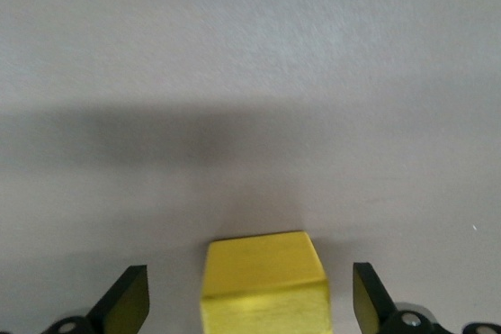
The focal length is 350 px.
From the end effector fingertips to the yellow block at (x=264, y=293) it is 35 mm.
